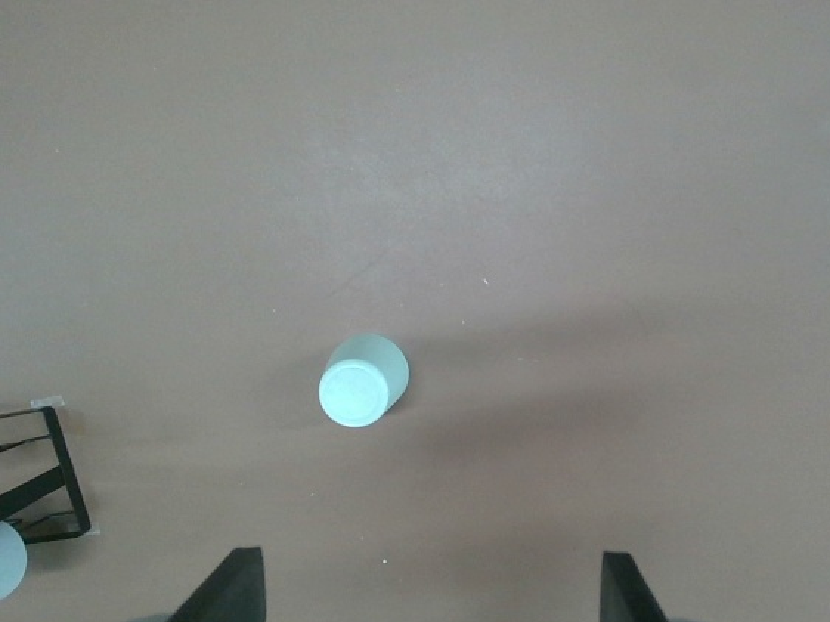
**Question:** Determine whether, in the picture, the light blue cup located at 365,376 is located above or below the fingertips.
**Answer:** above

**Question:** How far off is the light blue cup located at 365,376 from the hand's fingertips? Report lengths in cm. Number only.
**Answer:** 30.5

